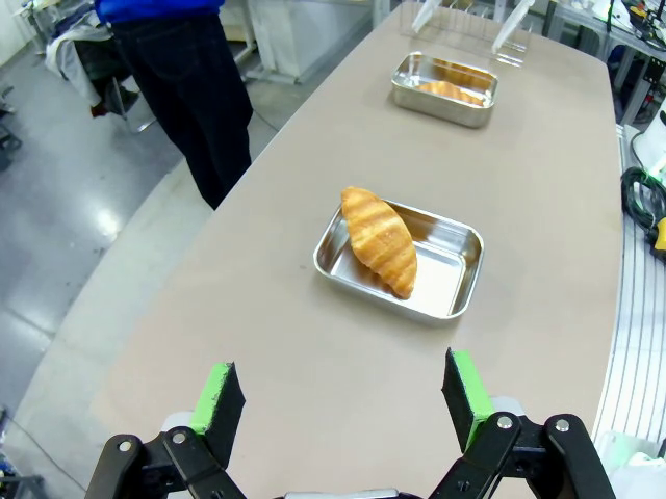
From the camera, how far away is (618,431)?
1.475 ft

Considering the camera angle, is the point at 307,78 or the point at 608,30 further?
the point at 307,78

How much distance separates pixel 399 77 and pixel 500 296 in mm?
434

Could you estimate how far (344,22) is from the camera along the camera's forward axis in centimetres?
223.2

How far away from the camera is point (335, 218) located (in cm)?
47.4

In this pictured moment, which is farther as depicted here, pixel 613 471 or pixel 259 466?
pixel 613 471

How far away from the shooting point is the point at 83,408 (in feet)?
4.224

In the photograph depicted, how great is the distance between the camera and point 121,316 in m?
1.487

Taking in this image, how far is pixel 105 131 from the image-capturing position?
216.1 centimetres

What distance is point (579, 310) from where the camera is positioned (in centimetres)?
42.8

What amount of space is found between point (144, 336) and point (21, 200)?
246.0 centimetres

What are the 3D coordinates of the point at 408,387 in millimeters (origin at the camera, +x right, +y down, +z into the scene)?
(84, 149, 404)

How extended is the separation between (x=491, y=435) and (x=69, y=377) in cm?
185.1

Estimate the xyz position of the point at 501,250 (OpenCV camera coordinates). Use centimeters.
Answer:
(22.8, -0.7, 48.3)

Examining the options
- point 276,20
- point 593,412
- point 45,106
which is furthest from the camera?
point 45,106

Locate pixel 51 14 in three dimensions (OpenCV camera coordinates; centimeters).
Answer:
(-165.9, -141.7, 141.6)

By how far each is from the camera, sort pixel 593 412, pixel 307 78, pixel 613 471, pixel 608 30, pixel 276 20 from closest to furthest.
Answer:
pixel 593 412
pixel 613 471
pixel 608 30
pixel 276 20
pixel 307 78

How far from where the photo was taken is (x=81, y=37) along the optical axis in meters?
1.409

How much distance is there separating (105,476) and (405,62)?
2.410ft

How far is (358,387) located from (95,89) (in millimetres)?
2201

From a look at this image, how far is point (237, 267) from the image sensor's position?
49.8 centimetres

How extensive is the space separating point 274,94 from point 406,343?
6.768 ft

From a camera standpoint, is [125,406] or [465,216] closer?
[125,406]
